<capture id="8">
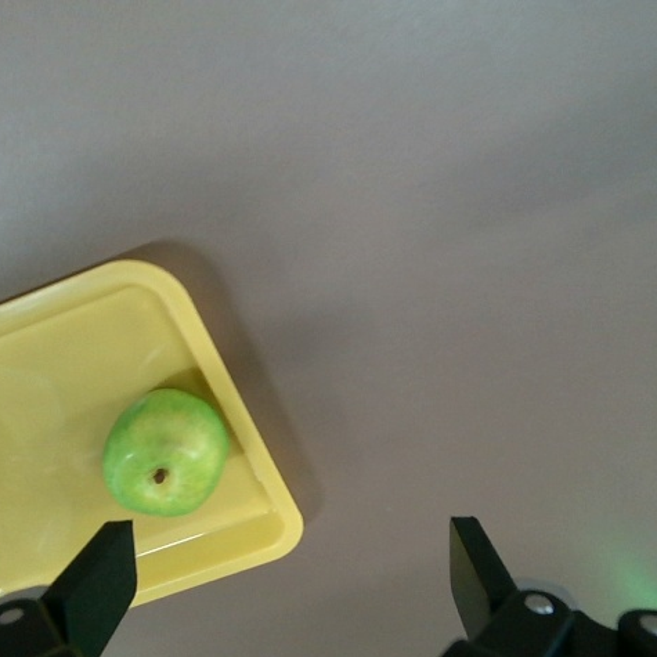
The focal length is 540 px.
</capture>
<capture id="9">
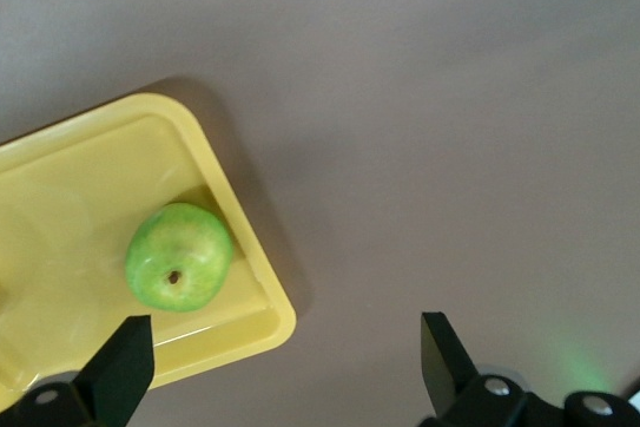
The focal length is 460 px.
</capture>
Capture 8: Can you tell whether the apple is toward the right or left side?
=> left
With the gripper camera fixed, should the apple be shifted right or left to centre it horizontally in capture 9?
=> right
